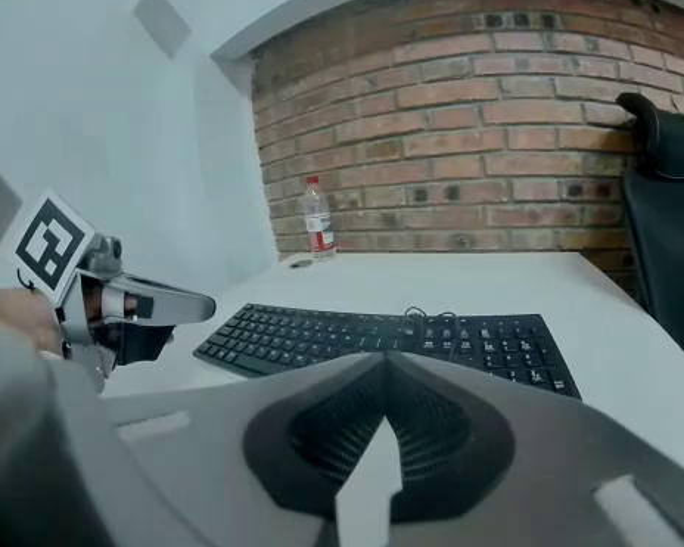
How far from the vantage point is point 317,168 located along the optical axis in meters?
0.590

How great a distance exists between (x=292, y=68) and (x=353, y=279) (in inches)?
24.76

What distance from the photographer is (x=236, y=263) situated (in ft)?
2.225

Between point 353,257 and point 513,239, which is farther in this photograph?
point 353,257

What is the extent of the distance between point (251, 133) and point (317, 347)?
71.3 centimetres

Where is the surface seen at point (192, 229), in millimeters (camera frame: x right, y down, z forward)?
(-407, -108, 562)

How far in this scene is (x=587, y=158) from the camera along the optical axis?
260 mm

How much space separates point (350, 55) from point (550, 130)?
1.715 ft

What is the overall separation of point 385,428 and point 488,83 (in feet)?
2.025

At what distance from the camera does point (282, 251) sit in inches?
30.70

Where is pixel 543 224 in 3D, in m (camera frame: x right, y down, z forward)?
(0.449, -0.101, 0.368)

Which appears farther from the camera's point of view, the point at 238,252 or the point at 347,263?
the point at 238,252

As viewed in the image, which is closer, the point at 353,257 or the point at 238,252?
the point at 353,257

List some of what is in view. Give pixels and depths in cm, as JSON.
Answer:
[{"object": "keyboard", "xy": [382, 335], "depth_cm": 25.1}]

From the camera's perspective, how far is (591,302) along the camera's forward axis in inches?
8.02

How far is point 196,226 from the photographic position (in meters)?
0.570

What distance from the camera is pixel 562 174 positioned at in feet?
1.002

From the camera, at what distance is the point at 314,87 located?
1.638 feet
